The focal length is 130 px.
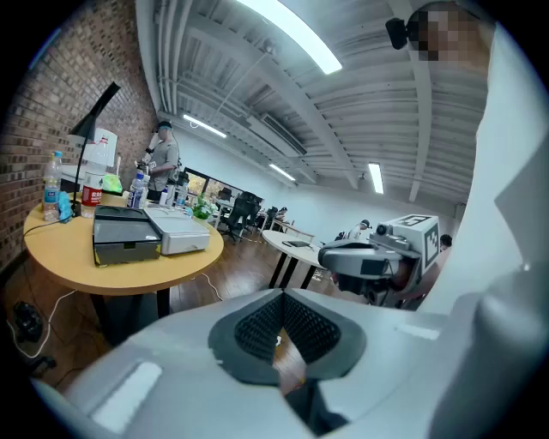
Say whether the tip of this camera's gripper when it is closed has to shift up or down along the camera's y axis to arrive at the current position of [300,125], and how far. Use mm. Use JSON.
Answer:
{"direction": "up", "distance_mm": 2150}

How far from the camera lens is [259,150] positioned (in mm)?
4174

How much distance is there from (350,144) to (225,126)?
11.297 ft

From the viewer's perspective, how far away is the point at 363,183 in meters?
3.626

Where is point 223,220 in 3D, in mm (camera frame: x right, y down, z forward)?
(-1285, -47, 2939)

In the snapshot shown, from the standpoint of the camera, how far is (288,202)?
539.8 centimetres

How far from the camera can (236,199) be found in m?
2.620

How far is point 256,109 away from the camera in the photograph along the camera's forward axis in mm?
2260

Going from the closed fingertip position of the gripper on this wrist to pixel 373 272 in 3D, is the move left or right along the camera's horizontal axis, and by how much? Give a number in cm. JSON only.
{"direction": "right", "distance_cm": 10.6}

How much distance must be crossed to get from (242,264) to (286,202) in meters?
3.750

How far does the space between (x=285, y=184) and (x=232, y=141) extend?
263.9cm

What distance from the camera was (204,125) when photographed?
253.4 cm

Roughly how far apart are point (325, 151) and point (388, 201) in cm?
234.4

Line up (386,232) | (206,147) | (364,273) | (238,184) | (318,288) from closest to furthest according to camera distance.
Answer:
(364,273) < (386,232) < (318,288) < (206,147) < (238,184)

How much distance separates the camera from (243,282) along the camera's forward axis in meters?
1.641

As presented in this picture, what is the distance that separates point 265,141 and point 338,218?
3.218 metres

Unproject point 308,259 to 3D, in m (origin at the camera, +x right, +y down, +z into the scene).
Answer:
(0.241, 0.288, 0.984)

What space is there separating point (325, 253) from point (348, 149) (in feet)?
11.060

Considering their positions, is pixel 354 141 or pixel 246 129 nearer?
pixel 354 141

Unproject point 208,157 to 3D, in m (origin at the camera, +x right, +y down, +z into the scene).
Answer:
(-2.255, -2.125, 3.646)

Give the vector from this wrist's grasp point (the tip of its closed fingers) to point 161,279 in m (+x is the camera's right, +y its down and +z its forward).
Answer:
(-0.307, 0.092, 0.143)

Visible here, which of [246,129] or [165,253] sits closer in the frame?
[165,253]

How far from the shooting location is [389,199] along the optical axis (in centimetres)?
308.6

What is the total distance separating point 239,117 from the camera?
8.103 ft

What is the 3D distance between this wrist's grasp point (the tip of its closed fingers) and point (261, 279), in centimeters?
196.5

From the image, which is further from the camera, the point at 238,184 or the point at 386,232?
the point at 238,184

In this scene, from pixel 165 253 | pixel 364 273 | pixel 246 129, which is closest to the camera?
pixel 364 273
